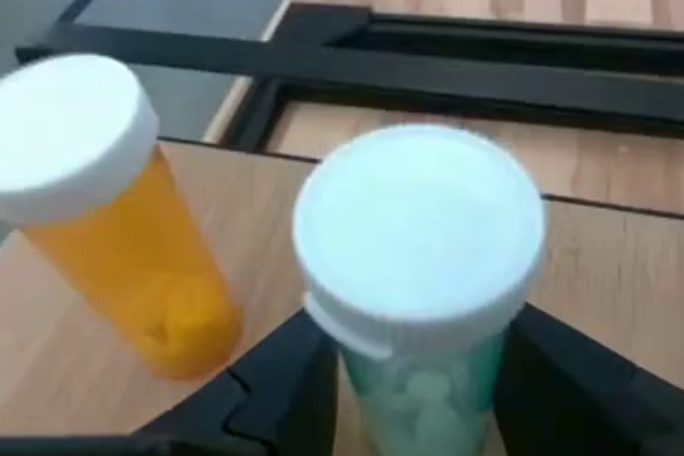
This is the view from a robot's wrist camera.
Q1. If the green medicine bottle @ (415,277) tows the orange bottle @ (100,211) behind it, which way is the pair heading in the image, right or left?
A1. right

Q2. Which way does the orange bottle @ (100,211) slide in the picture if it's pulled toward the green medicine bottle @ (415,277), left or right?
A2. right

